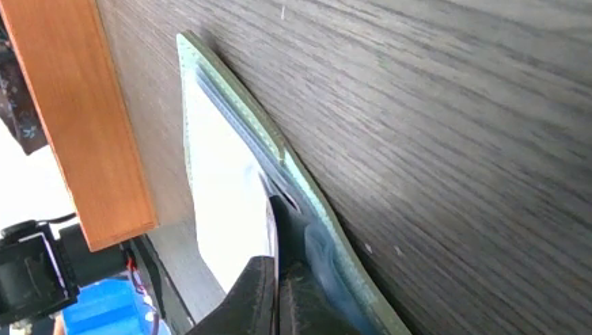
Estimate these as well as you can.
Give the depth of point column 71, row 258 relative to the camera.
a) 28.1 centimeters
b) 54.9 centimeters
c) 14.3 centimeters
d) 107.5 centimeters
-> b)
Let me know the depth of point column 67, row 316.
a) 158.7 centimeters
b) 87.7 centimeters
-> b)
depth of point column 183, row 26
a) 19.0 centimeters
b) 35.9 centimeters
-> a)
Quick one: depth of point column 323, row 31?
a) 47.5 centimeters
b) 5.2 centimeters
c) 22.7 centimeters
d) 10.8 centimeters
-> d)
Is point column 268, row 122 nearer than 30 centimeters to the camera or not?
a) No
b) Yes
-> b)
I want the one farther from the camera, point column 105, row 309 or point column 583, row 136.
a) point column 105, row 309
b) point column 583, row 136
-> a)
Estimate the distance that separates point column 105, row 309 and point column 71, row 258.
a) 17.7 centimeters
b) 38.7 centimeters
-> b)
